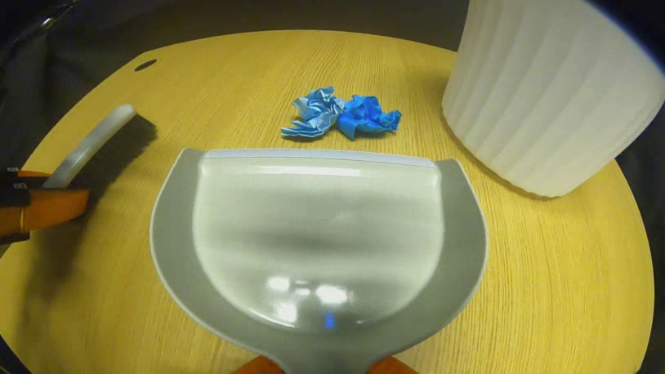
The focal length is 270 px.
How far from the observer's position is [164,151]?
0.668 feet

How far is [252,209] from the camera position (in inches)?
5.93

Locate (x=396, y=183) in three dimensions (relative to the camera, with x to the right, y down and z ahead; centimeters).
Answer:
(4.0, -0.4, 16.6)

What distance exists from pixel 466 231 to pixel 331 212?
3.12 inches

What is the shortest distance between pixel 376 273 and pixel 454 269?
1.73 inches

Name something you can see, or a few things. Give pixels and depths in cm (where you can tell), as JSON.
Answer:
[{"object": "blue trash", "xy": [341, 115]}, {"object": "dustpan", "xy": [321, 233], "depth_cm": 14.8}, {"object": "desk", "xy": [557, 274]}, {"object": "white bin", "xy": [550, 86]}]

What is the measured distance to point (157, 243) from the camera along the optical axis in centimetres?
10.7

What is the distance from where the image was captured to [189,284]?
108mm

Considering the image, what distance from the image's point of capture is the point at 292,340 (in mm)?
105

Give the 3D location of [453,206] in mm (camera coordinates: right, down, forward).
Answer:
(74, 10, 154)

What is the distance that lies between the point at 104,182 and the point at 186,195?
12.6cm

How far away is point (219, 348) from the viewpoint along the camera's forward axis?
118mm

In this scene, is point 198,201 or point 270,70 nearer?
point 198,201

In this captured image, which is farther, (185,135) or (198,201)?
(185,135)

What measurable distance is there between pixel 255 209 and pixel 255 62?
0.259 meters

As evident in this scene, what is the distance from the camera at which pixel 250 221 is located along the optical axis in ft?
0.482

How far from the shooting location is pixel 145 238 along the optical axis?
155 millimetres

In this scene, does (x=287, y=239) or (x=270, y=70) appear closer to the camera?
(x=287, y=239)
